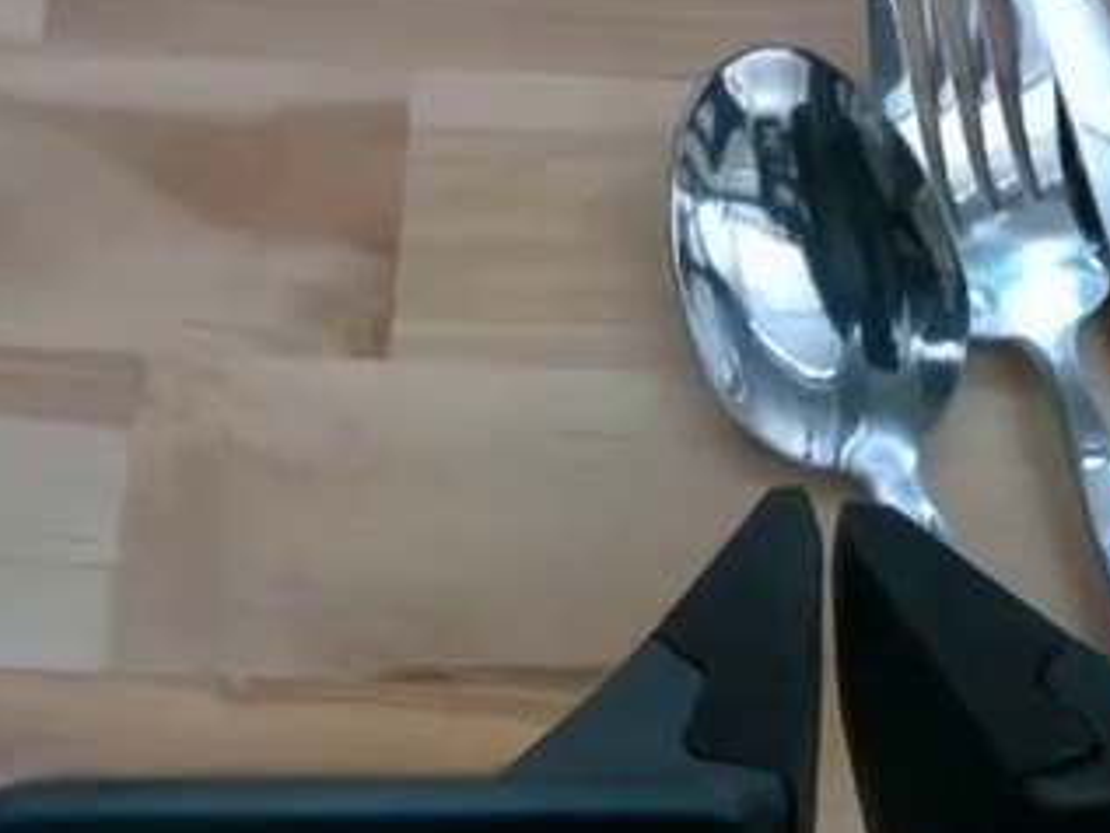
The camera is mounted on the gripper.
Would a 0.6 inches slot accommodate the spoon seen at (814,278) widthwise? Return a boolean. false
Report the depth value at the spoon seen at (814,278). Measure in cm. Somewhere near 15.2 centimetres.
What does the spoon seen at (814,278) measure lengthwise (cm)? Around 5.6 centimetres long.
